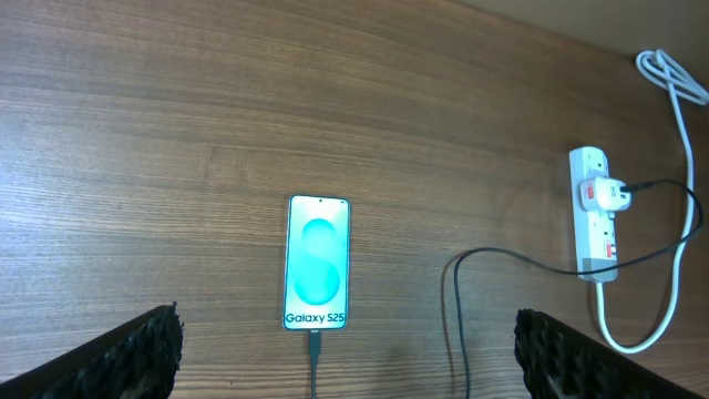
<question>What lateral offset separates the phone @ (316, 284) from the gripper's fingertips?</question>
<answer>1.7 in to the left</answer>
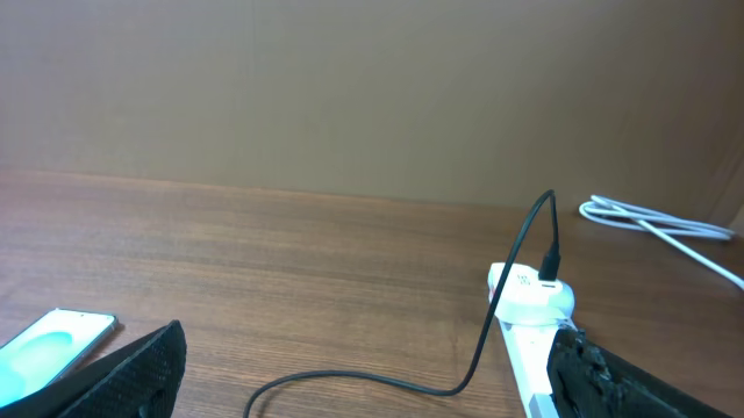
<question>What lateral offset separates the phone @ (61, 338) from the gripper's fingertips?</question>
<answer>10.3 in to the left</answer>
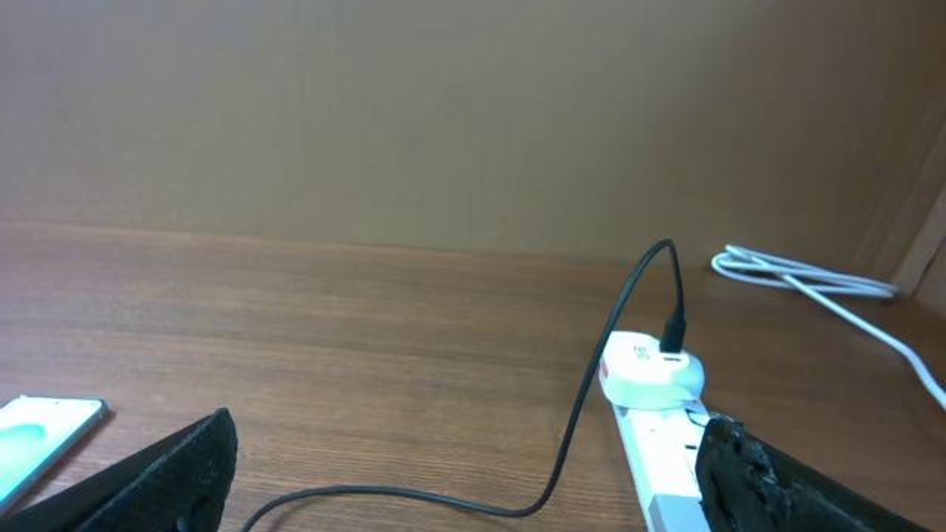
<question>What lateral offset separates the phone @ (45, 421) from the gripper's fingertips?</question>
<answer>11.3 in to the left</answer>
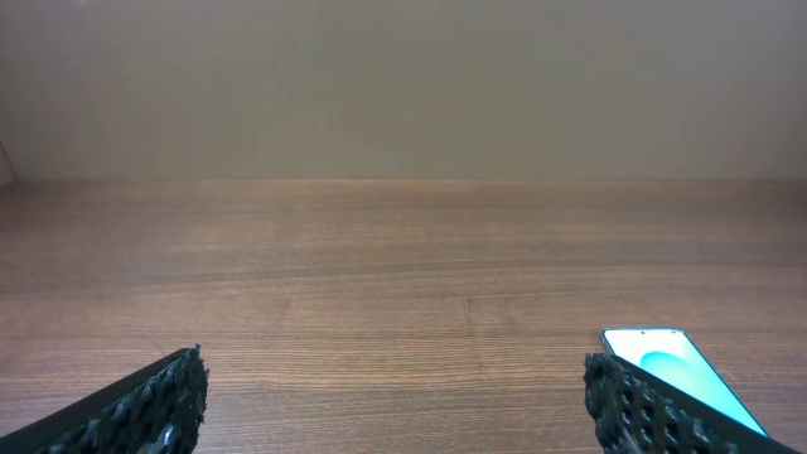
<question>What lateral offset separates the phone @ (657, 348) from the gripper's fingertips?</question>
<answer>8.0 in to the right</answer>
